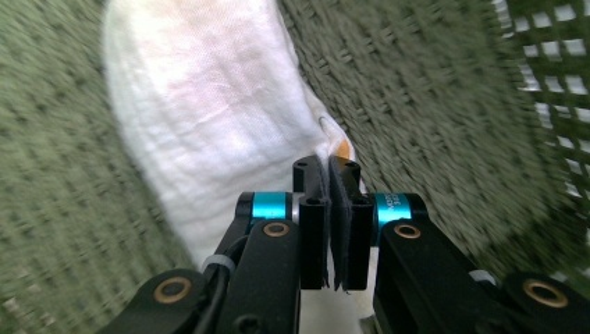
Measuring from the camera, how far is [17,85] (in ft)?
0.412

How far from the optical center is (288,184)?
0.118 m

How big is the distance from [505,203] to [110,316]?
0.197 meters

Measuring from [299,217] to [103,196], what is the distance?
0.104 metres

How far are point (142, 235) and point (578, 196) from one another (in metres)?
0.198

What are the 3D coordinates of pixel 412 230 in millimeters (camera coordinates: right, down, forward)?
(28, 15, 72)

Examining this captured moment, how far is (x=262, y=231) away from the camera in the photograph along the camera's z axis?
0.234 ft

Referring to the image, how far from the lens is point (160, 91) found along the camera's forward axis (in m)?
0.123

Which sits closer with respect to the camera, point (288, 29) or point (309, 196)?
point (309, 196)

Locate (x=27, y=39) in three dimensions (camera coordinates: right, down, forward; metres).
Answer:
(-0.109, -0.052, 0.122)

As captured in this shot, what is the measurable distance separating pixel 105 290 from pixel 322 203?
129mm

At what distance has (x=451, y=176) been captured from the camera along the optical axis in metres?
0.135

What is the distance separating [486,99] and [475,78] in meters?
0.010

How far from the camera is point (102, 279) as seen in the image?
14.4 centimetres

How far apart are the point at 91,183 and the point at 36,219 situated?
0.105ft

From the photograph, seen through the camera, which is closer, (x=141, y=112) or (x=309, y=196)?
(x=309, y=196)

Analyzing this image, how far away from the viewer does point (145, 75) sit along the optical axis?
12.3 centimetres

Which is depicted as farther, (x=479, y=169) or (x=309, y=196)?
(x=479, y=169)

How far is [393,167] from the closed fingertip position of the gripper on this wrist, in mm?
41

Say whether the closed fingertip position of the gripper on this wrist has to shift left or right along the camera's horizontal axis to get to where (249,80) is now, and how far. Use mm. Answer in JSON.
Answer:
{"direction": "left", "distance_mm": 27}

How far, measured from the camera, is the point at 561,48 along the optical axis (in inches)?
4.08

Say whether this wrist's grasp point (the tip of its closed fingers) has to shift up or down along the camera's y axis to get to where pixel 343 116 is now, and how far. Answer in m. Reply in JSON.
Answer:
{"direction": "up", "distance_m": 0.029}

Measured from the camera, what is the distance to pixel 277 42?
120 millimetres

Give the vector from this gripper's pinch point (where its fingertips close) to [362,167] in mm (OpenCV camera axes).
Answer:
(20, -7, 21)

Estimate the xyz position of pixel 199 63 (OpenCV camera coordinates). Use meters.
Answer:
(-0.039, -0.042, 0.123)
